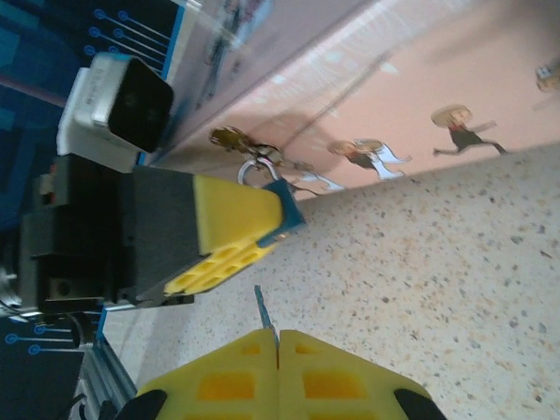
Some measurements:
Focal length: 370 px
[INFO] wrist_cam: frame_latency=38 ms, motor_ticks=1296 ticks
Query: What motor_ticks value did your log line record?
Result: The log line recorded 1296 ticks.
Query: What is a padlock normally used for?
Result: Locking things securely.
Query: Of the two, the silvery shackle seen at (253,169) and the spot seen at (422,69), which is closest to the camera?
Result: the spot seen at (422,69)
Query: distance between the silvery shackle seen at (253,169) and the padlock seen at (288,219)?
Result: ~3.5 centimetres
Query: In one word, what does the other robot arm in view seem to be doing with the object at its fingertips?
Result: Holding
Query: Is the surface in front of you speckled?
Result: Yes, it's speckled.
